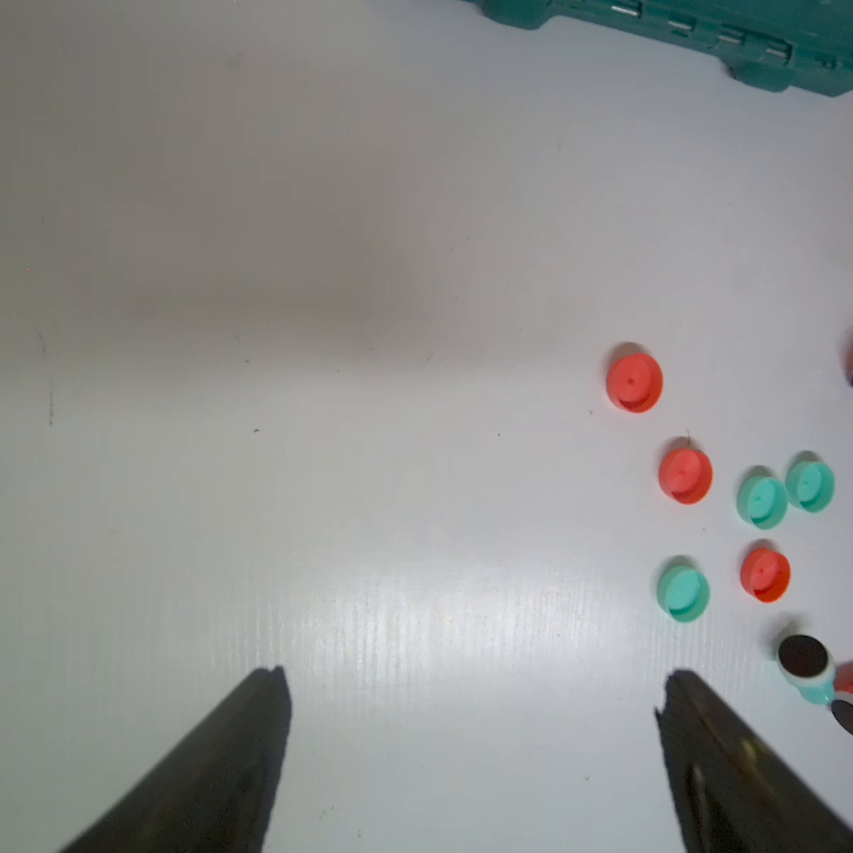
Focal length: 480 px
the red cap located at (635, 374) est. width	2.8 centimetres.
